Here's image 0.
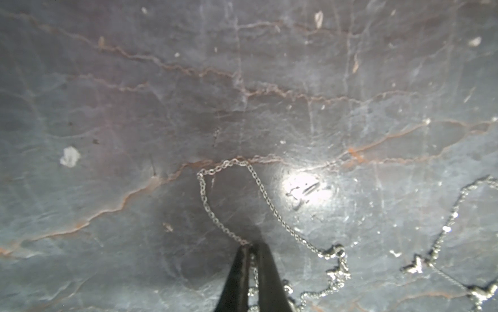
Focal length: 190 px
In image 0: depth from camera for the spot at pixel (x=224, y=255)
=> 0.094 m
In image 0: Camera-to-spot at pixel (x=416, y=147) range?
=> 0.090 m
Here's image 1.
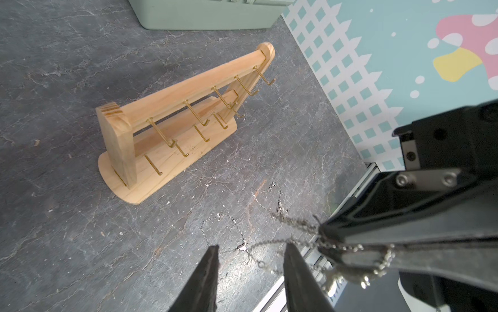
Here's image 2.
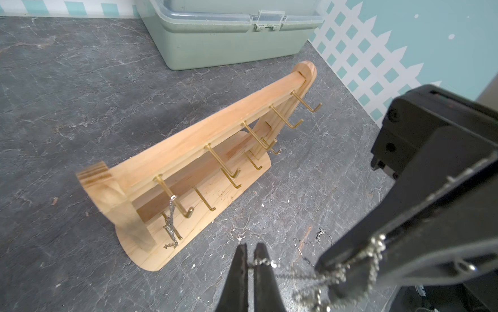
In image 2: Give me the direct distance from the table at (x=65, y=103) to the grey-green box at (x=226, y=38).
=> 0.287 m
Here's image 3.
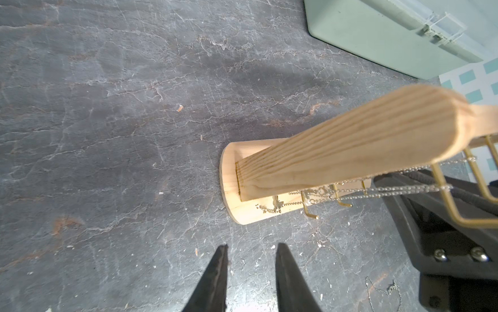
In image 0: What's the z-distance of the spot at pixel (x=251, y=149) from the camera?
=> 0.080 m
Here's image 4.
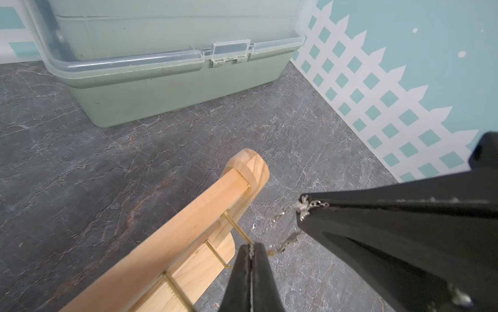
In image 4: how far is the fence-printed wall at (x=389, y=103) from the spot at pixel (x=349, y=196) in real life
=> 0.508 m
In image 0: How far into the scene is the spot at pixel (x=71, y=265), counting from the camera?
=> 0.087 m
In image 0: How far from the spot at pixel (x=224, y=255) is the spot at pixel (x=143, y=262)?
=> 0.037 m
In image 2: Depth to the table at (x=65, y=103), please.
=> 0.289 m
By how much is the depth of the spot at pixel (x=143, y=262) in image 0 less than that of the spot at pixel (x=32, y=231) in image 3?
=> 0.060 m
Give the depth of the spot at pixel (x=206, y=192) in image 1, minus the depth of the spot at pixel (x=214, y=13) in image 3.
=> 0.083 m
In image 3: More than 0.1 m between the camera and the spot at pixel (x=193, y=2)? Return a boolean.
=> True
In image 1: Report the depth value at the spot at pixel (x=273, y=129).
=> 0.485 m
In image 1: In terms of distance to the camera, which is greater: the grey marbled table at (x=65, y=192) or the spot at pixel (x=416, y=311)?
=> The spot at pixel (x=416, y=311)
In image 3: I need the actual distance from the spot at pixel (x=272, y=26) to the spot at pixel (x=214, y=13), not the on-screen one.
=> 0.097 m
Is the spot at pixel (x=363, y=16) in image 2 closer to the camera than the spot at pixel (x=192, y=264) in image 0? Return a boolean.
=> False
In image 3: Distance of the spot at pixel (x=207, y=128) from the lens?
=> 0.225 m
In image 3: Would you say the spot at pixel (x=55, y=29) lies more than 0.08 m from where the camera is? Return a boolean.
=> True
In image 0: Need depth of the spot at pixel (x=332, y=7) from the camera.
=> 0.068 m
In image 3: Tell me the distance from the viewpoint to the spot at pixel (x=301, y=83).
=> 0.307 m
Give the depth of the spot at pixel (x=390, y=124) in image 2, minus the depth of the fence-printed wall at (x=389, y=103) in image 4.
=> -0.360 m
